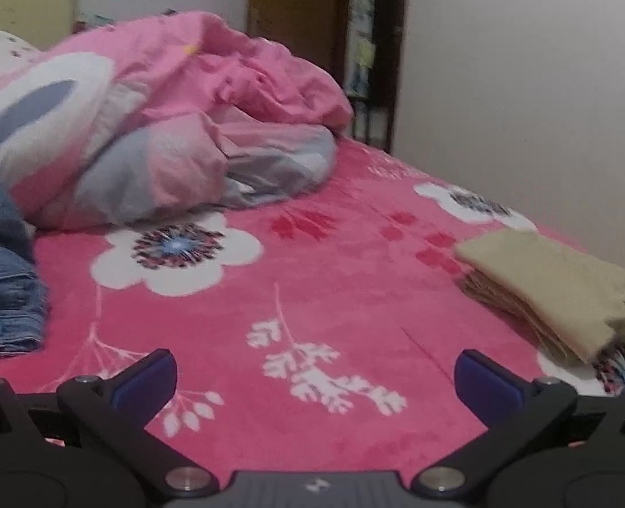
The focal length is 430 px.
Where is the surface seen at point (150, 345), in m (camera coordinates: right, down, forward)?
(-0.163, 0.091, 0.404)

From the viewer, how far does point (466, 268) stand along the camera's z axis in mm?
583

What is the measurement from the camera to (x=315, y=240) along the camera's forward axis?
2.105ft

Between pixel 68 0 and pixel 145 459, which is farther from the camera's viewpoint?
pixel 68 0

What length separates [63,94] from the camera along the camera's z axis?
1.835 feet

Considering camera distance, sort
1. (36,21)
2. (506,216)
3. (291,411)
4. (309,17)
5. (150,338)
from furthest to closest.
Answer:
1. (309,17)
2. (36,21)
3. (506,216)
4. (150,338)
5. (291,411)

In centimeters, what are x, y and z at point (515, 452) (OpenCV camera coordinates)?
(3.7, 3.6, 6.6)

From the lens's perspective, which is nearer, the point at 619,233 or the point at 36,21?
the point at 619,233

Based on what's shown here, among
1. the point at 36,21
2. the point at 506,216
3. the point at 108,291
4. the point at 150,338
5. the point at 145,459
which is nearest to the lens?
the point at 145,459

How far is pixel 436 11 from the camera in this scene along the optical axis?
5.762ft

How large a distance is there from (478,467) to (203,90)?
0.867 meters

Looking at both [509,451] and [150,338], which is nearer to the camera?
[509,451]

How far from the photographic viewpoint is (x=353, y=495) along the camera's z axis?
0.057m

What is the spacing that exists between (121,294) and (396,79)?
2.042 m

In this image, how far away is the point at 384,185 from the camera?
0.884 metres

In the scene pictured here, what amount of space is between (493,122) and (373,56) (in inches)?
78.75

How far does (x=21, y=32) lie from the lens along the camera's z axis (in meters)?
1.550

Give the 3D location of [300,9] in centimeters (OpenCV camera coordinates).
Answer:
(-7.5, -150.4, 234.6)

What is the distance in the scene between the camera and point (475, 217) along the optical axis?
0.754 meters

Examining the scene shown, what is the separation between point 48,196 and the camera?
1.869 ft

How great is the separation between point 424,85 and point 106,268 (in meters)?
1.845

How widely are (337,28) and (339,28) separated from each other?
22 mm

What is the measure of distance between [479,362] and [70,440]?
0.118 metres
